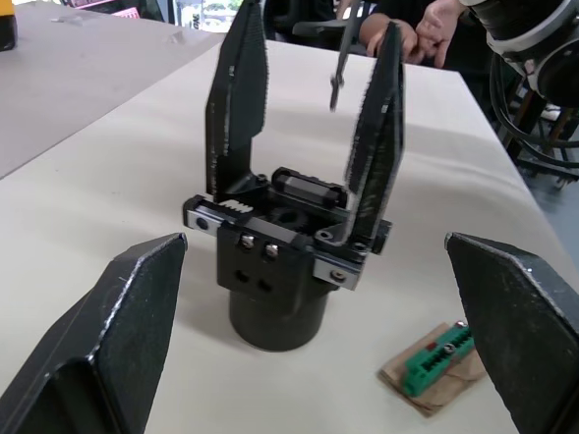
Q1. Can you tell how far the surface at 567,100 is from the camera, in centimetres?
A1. Its depth is about 29.2 centimetres.

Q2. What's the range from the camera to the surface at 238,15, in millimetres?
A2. Maybe 128 millimetres.

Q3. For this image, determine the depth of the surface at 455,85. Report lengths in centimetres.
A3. It's roughly 62.1 centimetres from the lens.

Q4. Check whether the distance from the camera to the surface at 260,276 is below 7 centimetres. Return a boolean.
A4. false

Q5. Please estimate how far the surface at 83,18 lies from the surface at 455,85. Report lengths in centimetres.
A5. Close to 64.3 centimetres.

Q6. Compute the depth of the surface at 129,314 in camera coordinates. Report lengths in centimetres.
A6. 6.7 centimetres, roughly.

